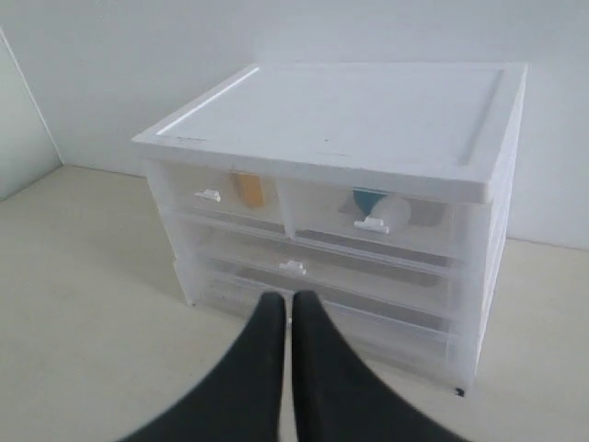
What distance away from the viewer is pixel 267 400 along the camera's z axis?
0.071 metres

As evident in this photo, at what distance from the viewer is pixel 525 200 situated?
57.9 centimetres

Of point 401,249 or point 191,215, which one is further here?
point 191,215

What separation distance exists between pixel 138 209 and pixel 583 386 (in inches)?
27.55

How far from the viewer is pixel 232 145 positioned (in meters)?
0.430

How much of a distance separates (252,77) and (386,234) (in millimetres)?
319

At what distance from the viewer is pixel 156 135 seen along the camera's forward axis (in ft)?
1.546

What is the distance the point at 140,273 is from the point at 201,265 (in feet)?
0.509

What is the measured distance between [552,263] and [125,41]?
70.8cm

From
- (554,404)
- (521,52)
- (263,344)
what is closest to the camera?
(263,344)

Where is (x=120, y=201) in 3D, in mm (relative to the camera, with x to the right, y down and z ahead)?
(-327, -1, 863)

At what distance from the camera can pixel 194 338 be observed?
55.0 cm

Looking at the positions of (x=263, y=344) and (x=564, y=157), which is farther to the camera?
(x=564, y=157)

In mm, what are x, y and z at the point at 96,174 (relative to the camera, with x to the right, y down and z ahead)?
(-421, -58, 977)

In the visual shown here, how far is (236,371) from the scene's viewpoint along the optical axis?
80 millimetres

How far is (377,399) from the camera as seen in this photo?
0.071 m

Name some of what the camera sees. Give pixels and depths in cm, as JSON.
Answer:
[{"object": "sponge", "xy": [249, 189], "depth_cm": 44.8}]

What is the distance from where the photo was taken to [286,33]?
60.5 centimetres
